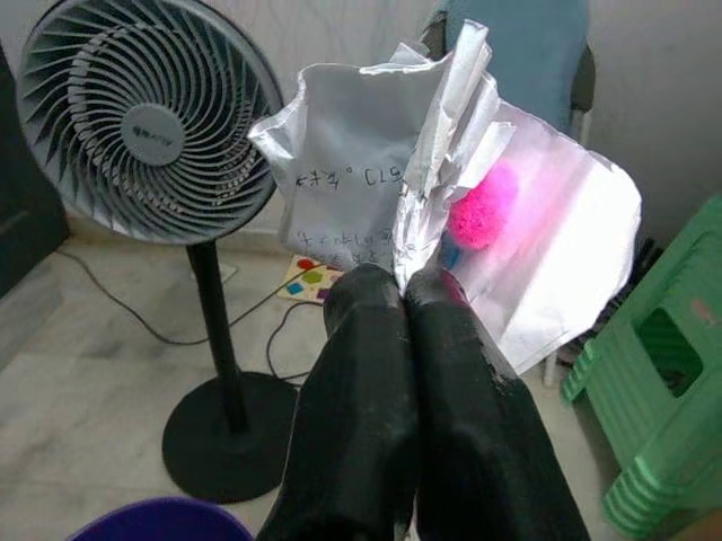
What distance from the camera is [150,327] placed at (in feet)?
3.733

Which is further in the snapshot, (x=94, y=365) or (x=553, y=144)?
(x=94, y=365)

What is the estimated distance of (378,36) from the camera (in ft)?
3.490

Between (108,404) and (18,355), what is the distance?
0.911 feet

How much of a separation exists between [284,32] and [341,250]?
1104mm

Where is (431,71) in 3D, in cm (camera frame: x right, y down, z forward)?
(1.6, -4.4, 10.3)

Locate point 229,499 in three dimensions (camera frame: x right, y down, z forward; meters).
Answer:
(-0.236, 0.419, 0.809)

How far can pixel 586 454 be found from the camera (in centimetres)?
93.2

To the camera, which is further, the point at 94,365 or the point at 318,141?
the point at 94,365

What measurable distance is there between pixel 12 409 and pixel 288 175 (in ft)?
3.655

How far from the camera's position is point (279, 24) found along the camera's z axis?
1060 mm

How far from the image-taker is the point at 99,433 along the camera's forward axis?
0.908 metres

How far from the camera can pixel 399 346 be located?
6.6cm

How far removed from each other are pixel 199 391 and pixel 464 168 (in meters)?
0.988

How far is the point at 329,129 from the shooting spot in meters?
0.121

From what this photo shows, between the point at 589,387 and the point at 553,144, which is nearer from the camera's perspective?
the point at 553,144

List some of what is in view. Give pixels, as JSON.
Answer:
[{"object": "crumpled clear plastic bag", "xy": [473, 215]}]

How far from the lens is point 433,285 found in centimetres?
9.5
